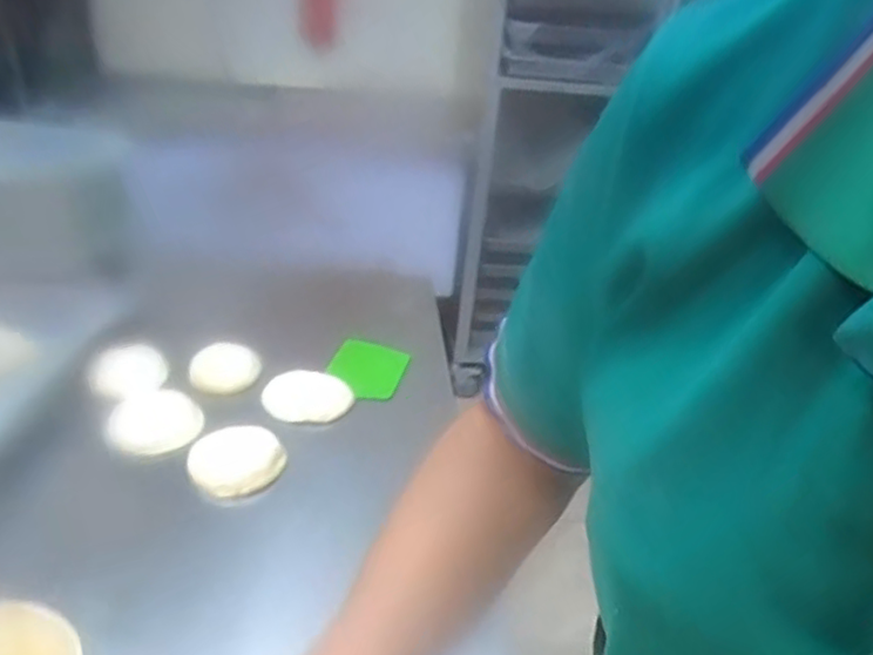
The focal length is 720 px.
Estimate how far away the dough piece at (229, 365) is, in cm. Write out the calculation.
Opposite edges: (188, 367), (261, 367)
Physical span ~ 8.5 cm
Span in the image = 261 - 188 = 73 px
Distance from the camera = focal length * physical span / span in the image = 720 * 8.5 / 73 = 83.8 cm
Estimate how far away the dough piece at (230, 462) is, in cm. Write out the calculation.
Opposite edges: (186, 461), (287, 461)
Physical span ~ 9.8 cm
Span in the image = 287 - 186 = 101 px
Distance from the camera = focal length * physical span / span in the image = 720 * 9.8 / 101 = 69.9 cm
